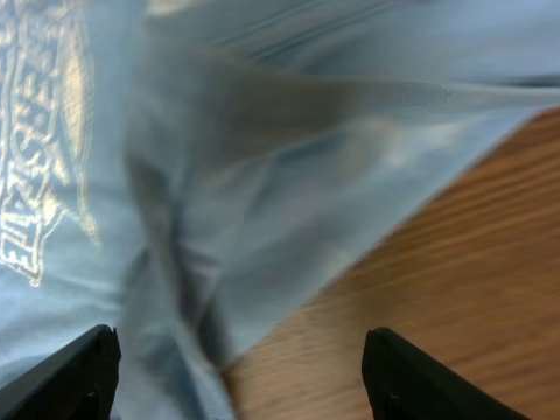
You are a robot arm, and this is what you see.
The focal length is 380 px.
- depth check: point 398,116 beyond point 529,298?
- No.
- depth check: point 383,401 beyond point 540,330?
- No.
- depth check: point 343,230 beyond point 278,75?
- Yes.
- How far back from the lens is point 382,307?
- Seen from the camera, point 382,307 lies at a depth of 6.3 inches.
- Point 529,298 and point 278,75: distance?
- Between point 529,298 and point 278,75, the distance is 5.3 inches.
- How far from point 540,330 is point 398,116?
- Measured point to point, point 398,116 and point 540,330 are 4.5 inches apart.
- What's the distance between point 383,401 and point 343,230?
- Measured point to point, point 383,401 and point 343,230 are 2.7 inches apart.
